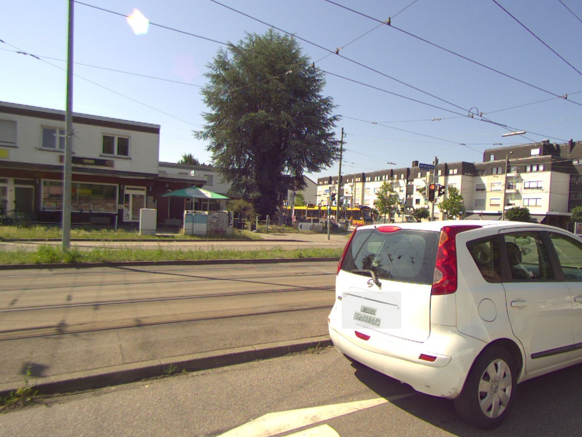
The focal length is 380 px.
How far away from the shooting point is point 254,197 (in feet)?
127

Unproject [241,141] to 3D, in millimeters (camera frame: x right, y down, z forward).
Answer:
(-4649, -7039, 36217)

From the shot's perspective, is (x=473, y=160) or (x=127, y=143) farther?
(x=473, y=160)

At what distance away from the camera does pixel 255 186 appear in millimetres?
35628

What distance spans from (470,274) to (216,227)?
20739 mm

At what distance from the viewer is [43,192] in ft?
96.3

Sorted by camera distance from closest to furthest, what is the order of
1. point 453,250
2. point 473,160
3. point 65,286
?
point 453,250 < point 65,286 < point 473,160

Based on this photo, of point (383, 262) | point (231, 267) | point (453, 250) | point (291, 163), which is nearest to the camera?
point (453, 250)

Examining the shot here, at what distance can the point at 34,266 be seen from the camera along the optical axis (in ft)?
28.9

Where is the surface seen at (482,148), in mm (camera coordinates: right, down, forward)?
(37668, -13161, 73347)

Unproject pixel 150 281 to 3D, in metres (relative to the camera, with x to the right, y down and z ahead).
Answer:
(-2.87, 1.24, 7.84)

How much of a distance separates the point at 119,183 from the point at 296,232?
13.1 meters

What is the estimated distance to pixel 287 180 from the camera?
129 feet

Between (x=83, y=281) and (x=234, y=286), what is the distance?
2949 millimetres

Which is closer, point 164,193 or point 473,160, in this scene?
point 164,193

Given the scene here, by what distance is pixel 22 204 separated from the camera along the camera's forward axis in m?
25.5

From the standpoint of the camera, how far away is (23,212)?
20.7 meters

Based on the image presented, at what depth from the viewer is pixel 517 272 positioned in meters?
3.54

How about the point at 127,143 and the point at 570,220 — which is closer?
the point at 127,143

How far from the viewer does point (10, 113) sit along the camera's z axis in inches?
895

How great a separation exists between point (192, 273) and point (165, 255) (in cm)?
204

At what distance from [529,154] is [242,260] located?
221 ft

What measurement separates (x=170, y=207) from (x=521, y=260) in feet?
97.0
